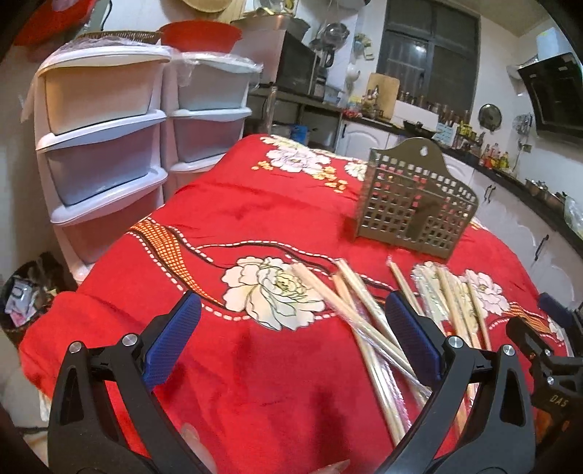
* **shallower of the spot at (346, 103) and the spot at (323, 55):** The spot at (323, 55).
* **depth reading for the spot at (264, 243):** 0.263 meters.
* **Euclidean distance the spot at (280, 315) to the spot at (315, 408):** 0.084 meters.
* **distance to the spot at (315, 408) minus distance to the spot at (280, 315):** -0.066 meters.
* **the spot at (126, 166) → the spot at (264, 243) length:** 0.437 meters.
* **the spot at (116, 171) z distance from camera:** 0.396 meters.
